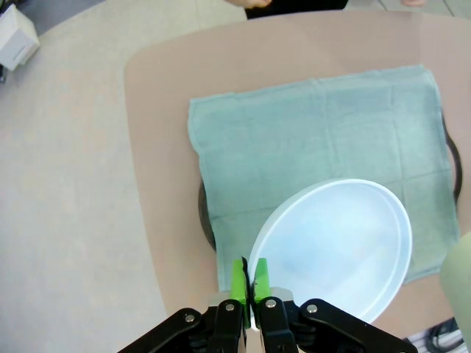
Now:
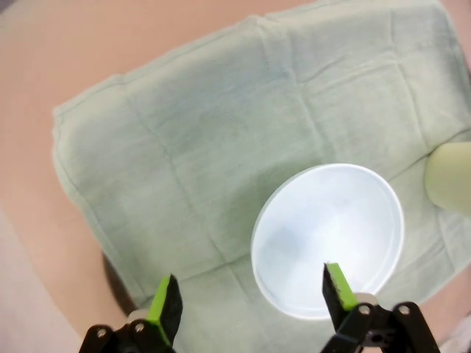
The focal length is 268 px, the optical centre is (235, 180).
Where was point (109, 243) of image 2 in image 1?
[207, 177]
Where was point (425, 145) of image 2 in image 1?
[401, 172]
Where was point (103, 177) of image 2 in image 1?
[214, 143]
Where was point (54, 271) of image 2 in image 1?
[156, 192]
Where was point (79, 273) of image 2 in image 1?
[175, 197]
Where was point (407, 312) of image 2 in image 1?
on the gripper
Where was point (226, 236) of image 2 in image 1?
[271, 191]
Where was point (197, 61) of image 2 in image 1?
[278, 97]
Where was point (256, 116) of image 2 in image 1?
[302, 132]
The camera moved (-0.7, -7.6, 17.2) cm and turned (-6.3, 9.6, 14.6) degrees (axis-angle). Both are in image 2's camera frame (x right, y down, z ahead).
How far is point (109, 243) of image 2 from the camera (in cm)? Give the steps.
In image 1: (207, 177)
Lens distortion: too large to triangulate
Depth ~ 18.9 cm
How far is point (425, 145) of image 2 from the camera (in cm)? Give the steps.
In image 1: (401, 172)
Lens distortion: too large to triangulate
Depth ~ 21.1 cm
